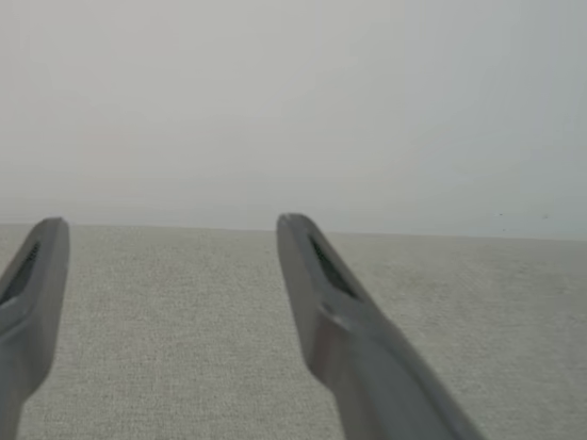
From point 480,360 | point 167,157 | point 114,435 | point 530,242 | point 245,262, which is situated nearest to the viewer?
point 114,435

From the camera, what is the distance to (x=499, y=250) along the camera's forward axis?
480 millimetres

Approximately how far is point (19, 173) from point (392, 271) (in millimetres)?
408

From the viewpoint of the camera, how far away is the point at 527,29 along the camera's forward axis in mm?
667

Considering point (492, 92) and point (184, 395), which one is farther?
point (492, 92)

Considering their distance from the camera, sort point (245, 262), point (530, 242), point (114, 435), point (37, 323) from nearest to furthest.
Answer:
1. point (37, 323)
2. point (114, 435)
3. point (245, 262)
4. point (530, 242)

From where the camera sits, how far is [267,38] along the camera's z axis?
0.569 metres

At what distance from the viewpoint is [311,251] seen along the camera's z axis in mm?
89

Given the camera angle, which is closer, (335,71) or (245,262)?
(245,262)

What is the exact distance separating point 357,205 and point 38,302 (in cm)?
64.4

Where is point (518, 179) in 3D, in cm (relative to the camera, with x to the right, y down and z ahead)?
(29.3, -5.7, 77.0)

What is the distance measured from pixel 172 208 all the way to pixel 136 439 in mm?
387

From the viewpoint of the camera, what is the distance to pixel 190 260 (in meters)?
0.410

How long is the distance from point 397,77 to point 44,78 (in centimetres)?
40.8

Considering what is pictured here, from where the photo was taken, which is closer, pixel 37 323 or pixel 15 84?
pixel 37 323

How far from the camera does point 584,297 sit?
0.434m

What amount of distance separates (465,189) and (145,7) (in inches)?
18.70

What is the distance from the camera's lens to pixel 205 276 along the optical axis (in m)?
0.391

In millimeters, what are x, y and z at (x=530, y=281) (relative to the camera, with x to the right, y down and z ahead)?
(173, 44, 444)

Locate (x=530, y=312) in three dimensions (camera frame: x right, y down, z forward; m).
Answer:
(0.158, 0.061, 0.408)

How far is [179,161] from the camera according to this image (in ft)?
1.982

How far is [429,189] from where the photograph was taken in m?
0.731

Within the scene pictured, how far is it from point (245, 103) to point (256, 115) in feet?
0.065
